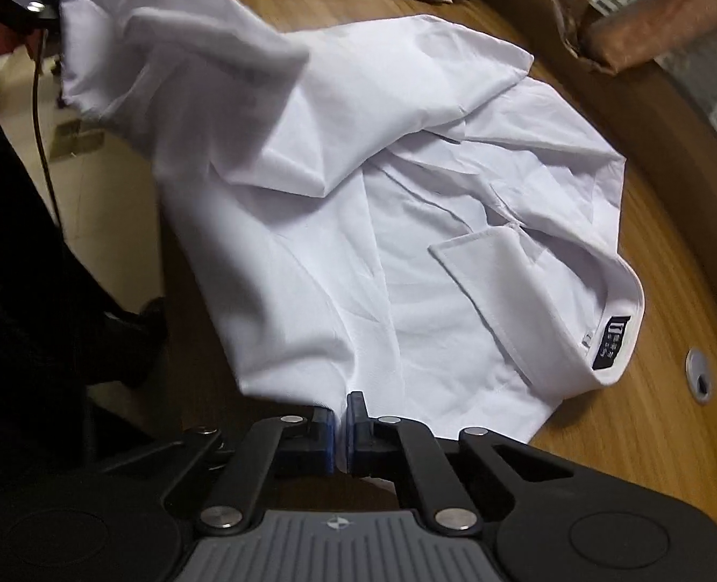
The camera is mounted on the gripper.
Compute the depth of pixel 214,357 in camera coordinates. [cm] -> I'd say 21.7 centimetres.
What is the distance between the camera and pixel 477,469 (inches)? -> 3.1 inches.
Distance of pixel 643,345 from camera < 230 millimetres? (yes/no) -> No
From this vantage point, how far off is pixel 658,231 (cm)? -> Its depth is about 40.9 centimetres.
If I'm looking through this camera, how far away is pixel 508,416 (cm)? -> Pixel 508,416 sits about 22.2 centimetres away.
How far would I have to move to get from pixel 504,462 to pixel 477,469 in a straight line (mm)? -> Best guess: 6 millimetres.
